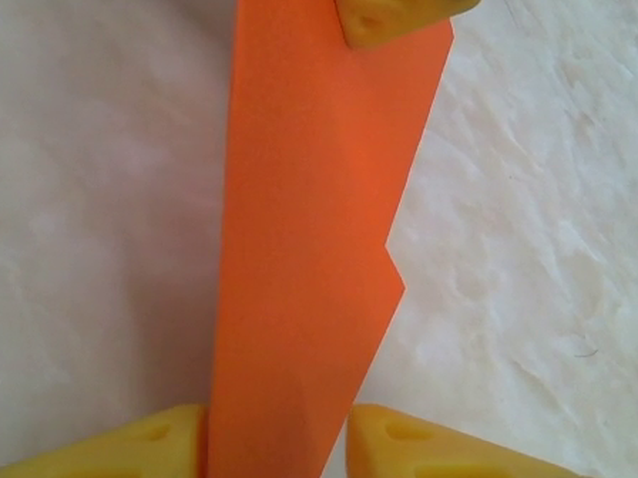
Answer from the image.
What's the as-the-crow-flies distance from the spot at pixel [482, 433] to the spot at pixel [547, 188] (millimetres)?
approx 101mm
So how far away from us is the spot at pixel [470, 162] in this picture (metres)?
That's 0.192m.
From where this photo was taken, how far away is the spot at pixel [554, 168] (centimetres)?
Looks like 22.3cm.
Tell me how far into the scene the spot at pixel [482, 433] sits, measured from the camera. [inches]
The camera is 6.2in from the spot at pixel [482, 433].
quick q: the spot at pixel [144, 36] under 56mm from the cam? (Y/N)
N
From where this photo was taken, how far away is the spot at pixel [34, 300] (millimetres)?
The depth is 100mm.
